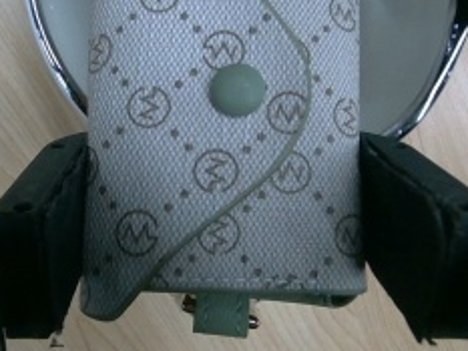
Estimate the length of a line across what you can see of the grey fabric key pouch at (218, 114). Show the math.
Actual size: about 5.3 cm
Opposite edges: (89, 114), (358, 114)
Apparent size = 358 - 89 = 269 px
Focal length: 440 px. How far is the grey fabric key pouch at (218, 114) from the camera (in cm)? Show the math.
Depth = focal length * actual size / apparent size = 440 * 5.3 / 269 = 8.7 cm
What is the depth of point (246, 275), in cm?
8.0
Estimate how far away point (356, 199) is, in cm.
8.5
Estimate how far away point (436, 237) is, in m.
0.067
